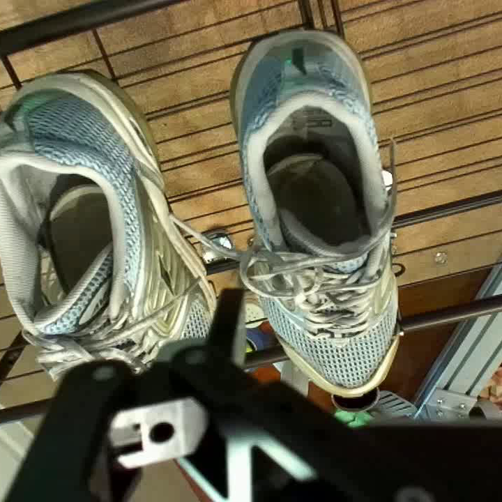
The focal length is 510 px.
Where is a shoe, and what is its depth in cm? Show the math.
Position in the image: (148, 286)
Endpoints: (0, 260), (163, 195)
Size in pixels = √((163 - 0)² + (260 - 195)²) = 175 px
Actual size ≈ 10.0 cm
Depth = focal length · actual size / size in pixels = 510 · 10.0 / 175 = 29.1 cm
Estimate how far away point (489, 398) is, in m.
0.885
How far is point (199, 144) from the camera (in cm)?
65.5
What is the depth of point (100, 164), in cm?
26.7
